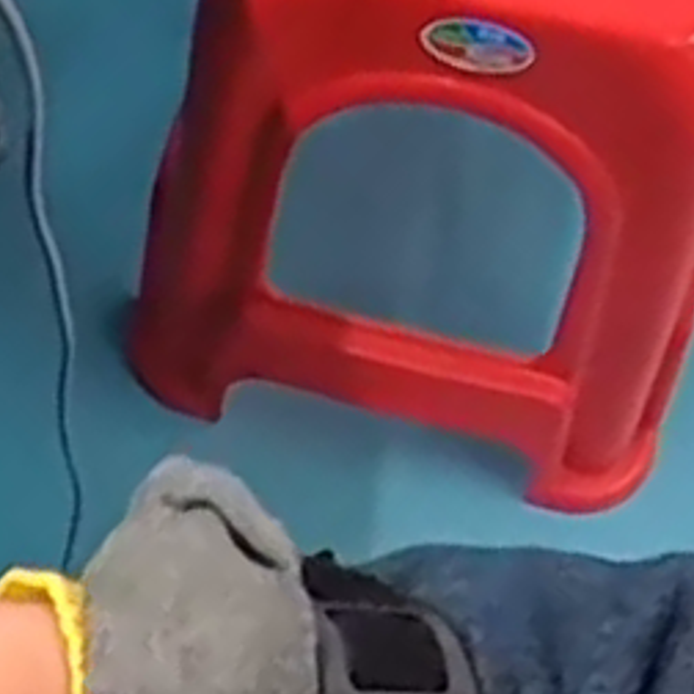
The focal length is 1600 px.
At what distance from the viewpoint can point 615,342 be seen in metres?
1.083

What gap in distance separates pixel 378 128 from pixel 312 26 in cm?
26.7

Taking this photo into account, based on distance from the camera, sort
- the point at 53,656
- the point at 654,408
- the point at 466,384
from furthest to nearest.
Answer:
1. the point at 654,408
2. the point at 466,384
3. the point at 53,656

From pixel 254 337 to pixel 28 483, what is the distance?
44.0 centimetres

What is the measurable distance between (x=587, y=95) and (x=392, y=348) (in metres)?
0.284

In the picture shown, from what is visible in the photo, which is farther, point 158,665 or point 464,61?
point 464,61

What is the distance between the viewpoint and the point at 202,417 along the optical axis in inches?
48.28

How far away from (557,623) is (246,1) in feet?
2.091

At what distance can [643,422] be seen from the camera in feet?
3.977

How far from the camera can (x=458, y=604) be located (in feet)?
1.045

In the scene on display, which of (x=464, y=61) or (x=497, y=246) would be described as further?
(x=497, y=246)

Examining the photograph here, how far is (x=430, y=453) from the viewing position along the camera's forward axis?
1.236 m

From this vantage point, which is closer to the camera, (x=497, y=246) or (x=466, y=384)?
(x=466, y=384)

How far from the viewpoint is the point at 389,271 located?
1287 mm

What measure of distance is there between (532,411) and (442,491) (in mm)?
175

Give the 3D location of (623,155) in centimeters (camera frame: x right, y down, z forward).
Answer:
(15.7, -10.9, 90.6)

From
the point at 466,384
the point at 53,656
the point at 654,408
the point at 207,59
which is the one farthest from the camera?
the point at 654,408

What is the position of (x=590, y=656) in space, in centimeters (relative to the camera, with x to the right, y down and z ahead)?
(4.7, 5.9, 31.4)

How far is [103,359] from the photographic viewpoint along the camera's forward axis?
4.012 feet

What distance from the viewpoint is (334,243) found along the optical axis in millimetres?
1283

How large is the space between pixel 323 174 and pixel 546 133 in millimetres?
354

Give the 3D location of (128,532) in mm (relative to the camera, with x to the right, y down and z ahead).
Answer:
(-40, 34, 294)

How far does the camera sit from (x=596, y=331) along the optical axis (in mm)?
1065
